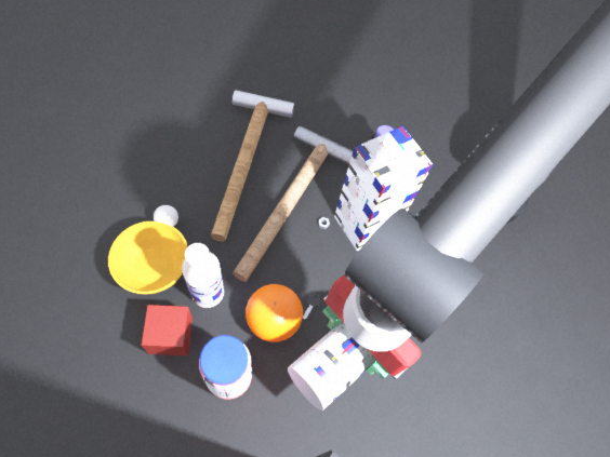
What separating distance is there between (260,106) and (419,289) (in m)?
0.598

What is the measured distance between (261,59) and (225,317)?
51.5cm

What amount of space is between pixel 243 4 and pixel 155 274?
2.002ft

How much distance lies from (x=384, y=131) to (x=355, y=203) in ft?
0.479

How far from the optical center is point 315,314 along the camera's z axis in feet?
2.539

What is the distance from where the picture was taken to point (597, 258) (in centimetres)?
85.5

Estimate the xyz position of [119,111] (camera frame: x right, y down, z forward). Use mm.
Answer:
(-335, -210, 911)

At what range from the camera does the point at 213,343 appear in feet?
2.064

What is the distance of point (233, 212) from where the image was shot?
81.8 centimetres

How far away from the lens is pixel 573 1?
1.131m

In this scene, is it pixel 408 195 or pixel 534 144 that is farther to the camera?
pixel 408 195

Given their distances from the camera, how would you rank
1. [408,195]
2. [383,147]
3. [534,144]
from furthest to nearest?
[408,195] > [383,147] > [534,144]

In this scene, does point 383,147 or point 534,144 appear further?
point 383,147

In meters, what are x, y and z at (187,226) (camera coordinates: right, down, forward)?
(-0.190, -0.003, 0.821)

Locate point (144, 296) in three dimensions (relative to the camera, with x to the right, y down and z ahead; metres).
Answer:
(-0.242, 0.103, 0.764)

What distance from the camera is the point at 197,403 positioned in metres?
0.704

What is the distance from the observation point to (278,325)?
0.694 m

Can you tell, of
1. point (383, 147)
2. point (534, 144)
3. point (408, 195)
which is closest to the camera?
point (534, 144)

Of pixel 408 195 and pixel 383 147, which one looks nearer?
pixel 383 147

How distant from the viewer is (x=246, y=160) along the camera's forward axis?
0.857m

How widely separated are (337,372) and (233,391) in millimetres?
150

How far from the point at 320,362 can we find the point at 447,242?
0.253m

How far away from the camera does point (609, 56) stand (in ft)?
1.377
